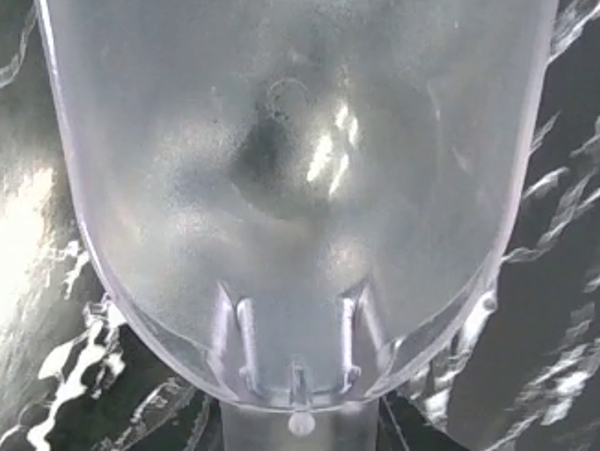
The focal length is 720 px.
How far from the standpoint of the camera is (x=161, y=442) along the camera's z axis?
0.100 metres

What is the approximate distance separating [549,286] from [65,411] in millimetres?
228

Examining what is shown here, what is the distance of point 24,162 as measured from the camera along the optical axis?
275mm

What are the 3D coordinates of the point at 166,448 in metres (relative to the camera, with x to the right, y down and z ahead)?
(-0.018, 0.031, 0.097)

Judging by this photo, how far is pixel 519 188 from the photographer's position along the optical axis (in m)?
0.335

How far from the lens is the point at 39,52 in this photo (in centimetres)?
27.3

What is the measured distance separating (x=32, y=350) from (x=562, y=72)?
262 mm

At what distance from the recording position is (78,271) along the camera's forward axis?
0.931 feet

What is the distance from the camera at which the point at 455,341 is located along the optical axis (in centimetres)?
33.5

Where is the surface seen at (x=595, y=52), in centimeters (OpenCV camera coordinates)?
(13.8, -8.0, 34.1)

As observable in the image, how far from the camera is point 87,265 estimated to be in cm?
28.5

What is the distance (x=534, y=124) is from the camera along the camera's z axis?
13.18 inches

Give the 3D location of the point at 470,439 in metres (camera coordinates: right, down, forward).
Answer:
(0.083, 0.104, 0.342)

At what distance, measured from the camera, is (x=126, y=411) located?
0.964 ft

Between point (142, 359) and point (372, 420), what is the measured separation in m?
0.196
